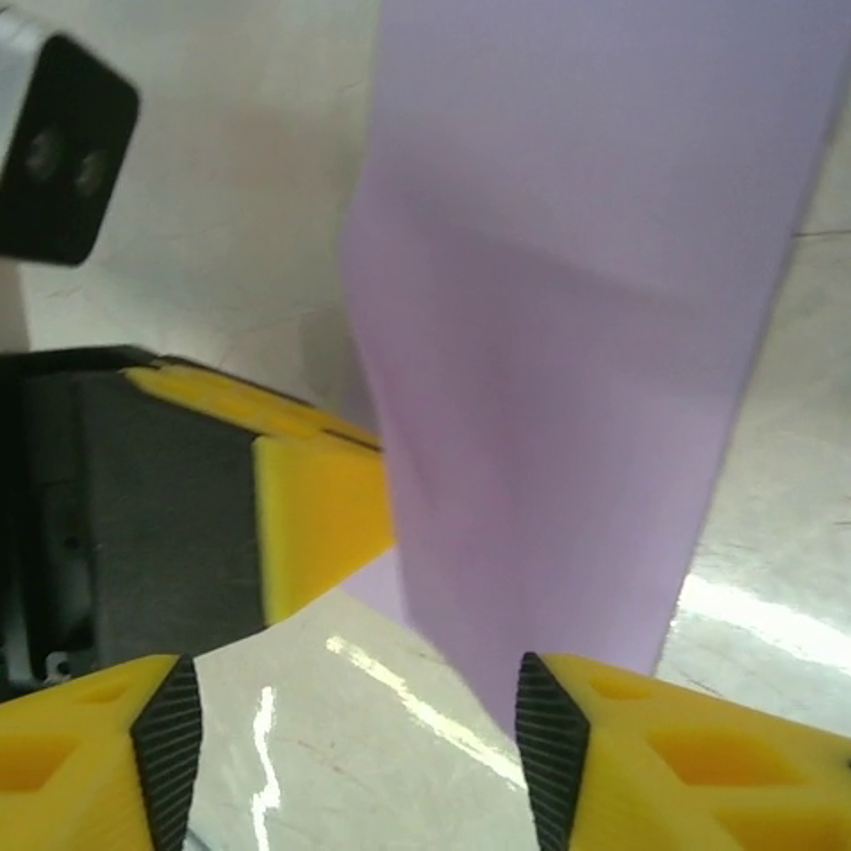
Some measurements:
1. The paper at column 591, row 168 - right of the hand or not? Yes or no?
Yes.
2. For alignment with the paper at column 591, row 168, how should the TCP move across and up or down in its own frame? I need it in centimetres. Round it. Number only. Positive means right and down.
(5, -6)
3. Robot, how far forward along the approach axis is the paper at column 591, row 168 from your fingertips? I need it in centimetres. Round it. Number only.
8
